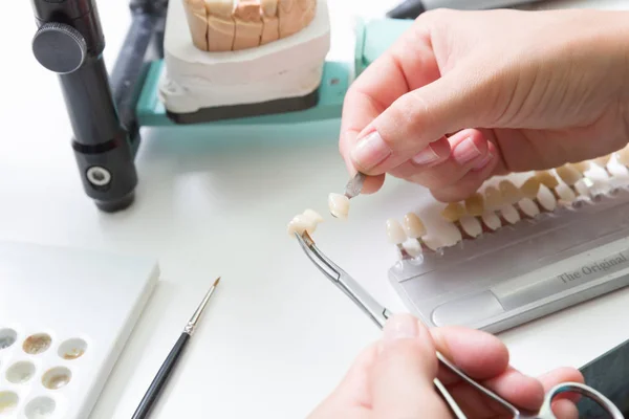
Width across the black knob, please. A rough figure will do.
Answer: 2 centimeters
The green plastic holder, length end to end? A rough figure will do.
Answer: 14 centimeters
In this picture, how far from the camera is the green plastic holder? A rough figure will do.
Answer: 51 centimeters
